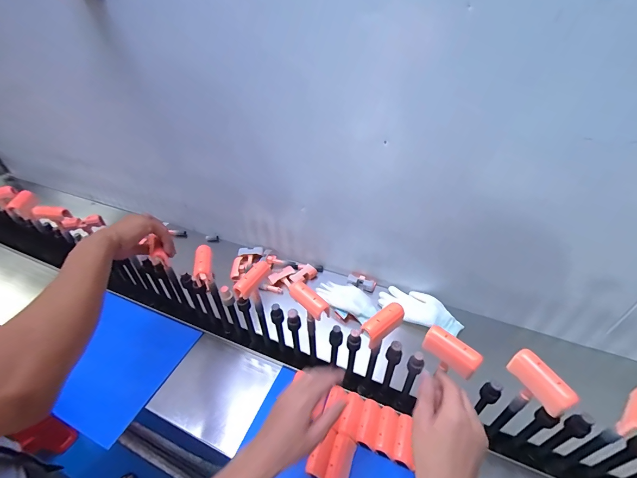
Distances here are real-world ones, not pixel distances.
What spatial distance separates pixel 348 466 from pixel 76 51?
2.920ft

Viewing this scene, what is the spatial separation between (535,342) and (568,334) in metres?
0.076

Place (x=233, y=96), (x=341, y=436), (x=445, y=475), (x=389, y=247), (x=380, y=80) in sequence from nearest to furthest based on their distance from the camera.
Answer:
(x=445, y=475), (x=341, y=436), (x=389, y=247), (x=233, y=96), (x=380, y=80)

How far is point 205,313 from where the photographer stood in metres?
0.756

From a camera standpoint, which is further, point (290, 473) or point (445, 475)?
point (290, 473)

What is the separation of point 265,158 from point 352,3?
65.6cm

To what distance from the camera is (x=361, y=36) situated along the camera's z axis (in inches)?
48.06

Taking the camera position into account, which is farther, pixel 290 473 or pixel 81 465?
pixel 81 465

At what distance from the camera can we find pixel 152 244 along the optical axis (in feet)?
2.009

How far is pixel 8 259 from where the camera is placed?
1.141m

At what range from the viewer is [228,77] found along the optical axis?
1.015 metres

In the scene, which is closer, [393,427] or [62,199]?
[393,427]

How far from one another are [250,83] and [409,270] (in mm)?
843

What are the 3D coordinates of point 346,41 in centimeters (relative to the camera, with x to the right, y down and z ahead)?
(11.0, -78.4, 122.1)

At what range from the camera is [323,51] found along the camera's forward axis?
1.192 metres

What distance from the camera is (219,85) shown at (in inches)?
40.20

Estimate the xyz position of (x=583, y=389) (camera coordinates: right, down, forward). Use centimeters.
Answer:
(63.2, 35.8, 73.3)

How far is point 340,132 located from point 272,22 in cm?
54.1

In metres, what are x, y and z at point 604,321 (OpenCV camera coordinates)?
(0.613, 0.177, 0.658)

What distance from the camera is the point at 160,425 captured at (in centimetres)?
129.1

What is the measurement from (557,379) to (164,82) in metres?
1.146

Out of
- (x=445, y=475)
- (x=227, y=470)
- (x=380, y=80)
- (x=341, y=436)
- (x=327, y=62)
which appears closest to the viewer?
(x=445, y=475)

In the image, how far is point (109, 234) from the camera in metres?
0.493
